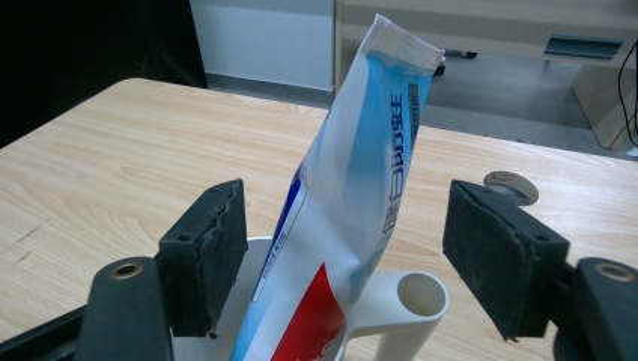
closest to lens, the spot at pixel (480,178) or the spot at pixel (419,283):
spot at pixel (419,283)
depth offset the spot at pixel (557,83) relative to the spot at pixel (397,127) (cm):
168.3
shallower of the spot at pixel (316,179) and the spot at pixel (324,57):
spot at pixel (316,179)
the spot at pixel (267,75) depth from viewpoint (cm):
165.3
